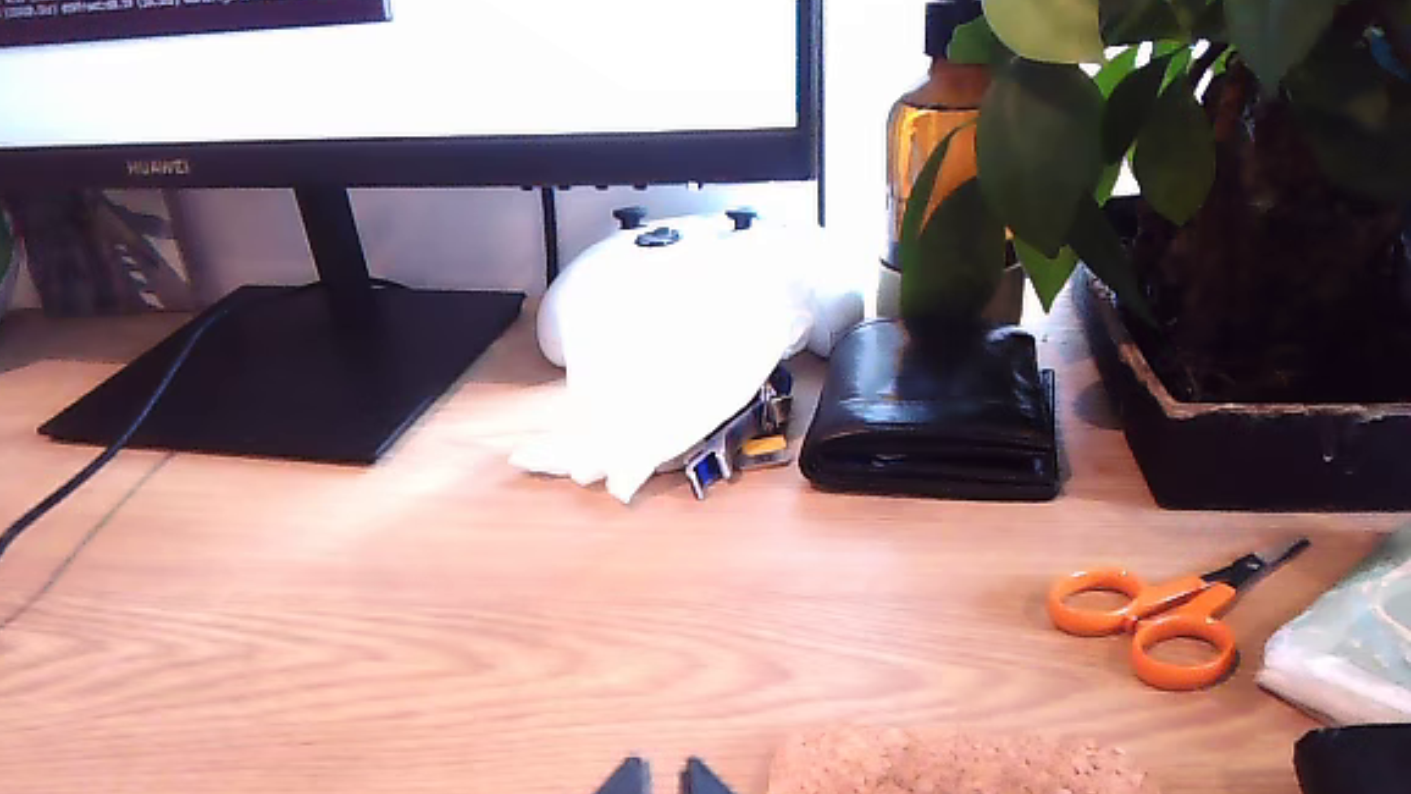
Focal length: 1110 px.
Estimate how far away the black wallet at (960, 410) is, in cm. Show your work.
Real size ≈ 8.8 cm
Edges: (820, 407), (1054, 413)
Apparent size = √((1054 − 820)² + (413 − 407)²) = 234 px
Depth = focal length × real size / apparent size = 1110 × 8.8 / 234 = 41.7 cm
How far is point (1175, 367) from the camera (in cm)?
42.5
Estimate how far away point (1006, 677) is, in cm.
33.4
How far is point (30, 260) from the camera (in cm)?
67.4
